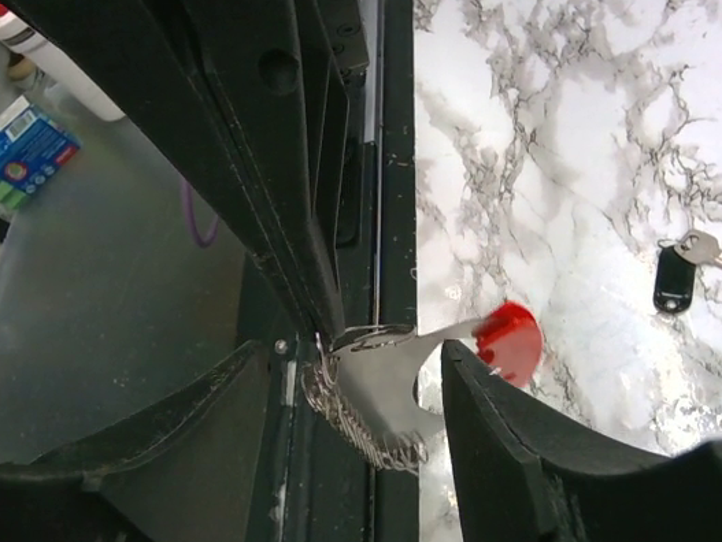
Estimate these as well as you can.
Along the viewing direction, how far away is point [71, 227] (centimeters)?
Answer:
Looks like 64.3 cm.
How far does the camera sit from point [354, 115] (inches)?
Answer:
Maybe 21.0 in.
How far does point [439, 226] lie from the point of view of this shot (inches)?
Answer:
About 17.1 in from the camera.
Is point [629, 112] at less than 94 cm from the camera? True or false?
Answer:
true
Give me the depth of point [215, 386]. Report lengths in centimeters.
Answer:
I'd estimate 10.7 cm.
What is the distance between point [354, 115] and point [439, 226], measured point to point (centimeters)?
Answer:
About 17.0 cm apart.
